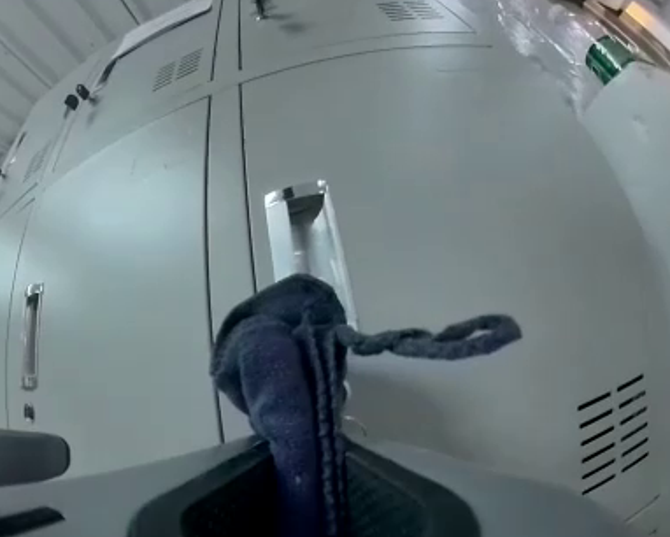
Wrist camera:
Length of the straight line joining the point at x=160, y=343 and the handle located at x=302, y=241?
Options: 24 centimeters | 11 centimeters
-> 11 centimeters
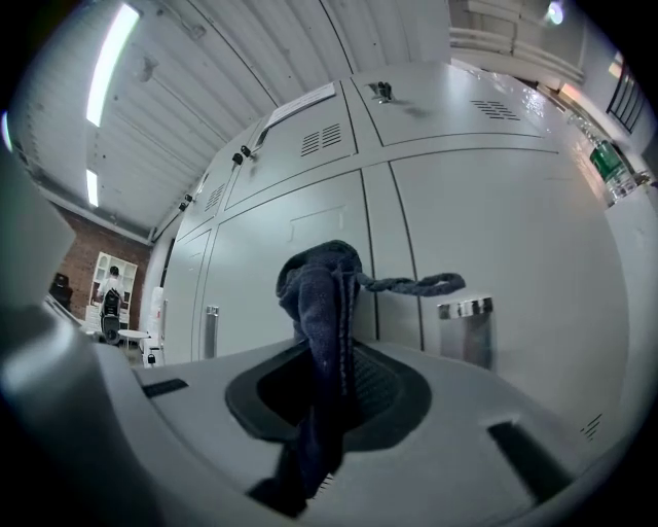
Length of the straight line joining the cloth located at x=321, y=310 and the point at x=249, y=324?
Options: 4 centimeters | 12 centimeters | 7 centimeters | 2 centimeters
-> 12 centimeters
